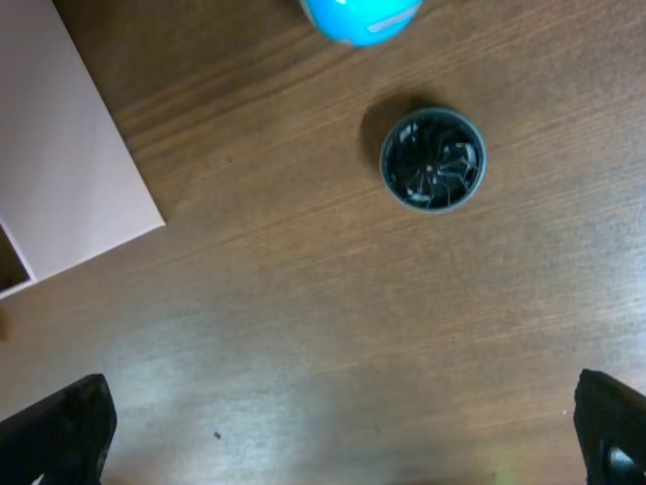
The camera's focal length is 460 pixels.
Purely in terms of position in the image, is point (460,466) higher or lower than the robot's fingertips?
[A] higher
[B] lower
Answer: B
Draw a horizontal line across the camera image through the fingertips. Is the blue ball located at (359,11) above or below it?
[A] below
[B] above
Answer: B
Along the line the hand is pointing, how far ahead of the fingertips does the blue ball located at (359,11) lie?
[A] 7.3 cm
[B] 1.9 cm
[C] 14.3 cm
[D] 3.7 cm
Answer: C
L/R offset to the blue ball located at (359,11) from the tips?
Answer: Right: 1.1 cm.
